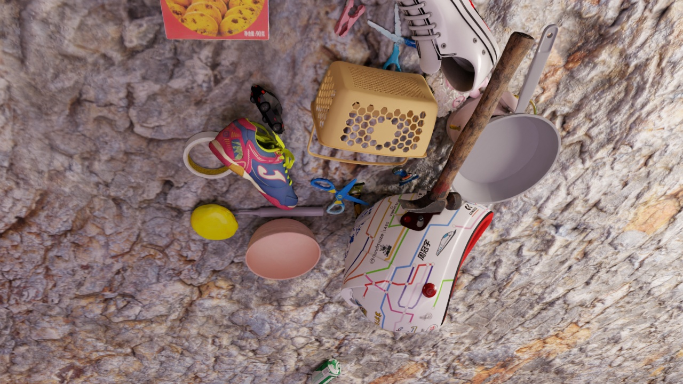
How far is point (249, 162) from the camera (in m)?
0.801
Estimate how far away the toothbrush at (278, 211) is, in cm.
98.4
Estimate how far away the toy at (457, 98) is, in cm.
82.7
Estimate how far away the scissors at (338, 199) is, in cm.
96.6
